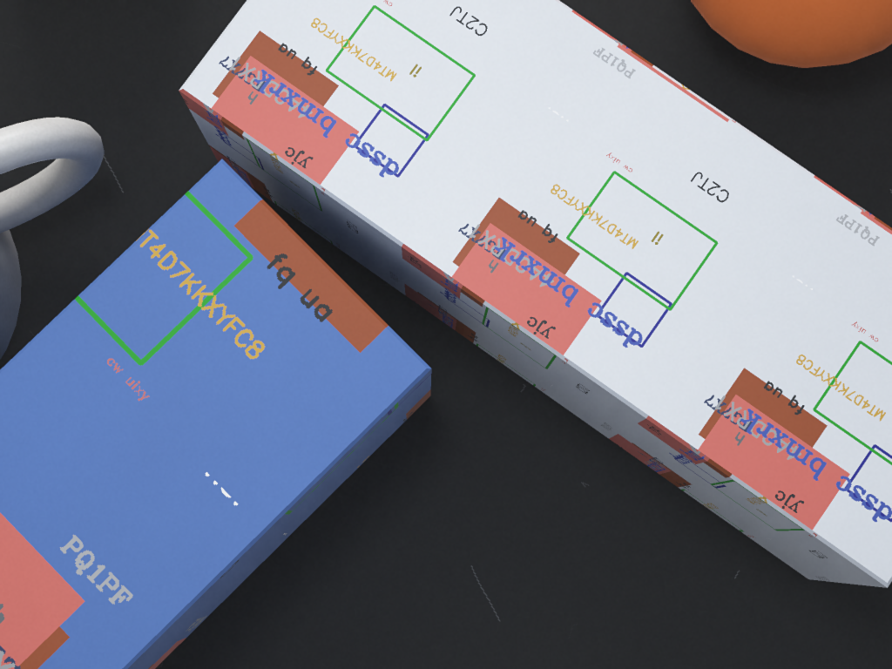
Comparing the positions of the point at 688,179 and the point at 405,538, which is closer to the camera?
the point at 688,179

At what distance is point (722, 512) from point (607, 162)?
108 millimetres

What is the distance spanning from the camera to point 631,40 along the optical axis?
0.44 metres

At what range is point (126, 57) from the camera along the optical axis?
44.2cm

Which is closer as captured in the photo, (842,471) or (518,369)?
(842,471)

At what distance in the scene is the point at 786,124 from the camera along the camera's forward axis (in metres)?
0.44

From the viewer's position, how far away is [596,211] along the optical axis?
36.2cm

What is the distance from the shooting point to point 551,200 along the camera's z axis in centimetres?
36.2

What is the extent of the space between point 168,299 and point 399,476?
0.315ft

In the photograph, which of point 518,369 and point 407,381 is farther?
point 518,369

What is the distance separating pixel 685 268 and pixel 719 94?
0.329ft

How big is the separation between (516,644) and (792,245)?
13.5 centimetres

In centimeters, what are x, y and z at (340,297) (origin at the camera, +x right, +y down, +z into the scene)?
(-2.4, -0.9, 36.2)

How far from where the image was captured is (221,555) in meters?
0.35

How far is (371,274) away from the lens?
43.5cm

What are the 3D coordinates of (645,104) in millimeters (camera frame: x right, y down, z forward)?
(46, -53, 365)

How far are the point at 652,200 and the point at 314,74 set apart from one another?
84 mm

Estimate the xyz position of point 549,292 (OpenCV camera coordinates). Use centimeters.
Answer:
(2.4, -1.0, 35.9)

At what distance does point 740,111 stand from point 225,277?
164 millimetres

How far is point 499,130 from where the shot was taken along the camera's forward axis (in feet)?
1.19

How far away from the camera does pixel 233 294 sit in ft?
1.19
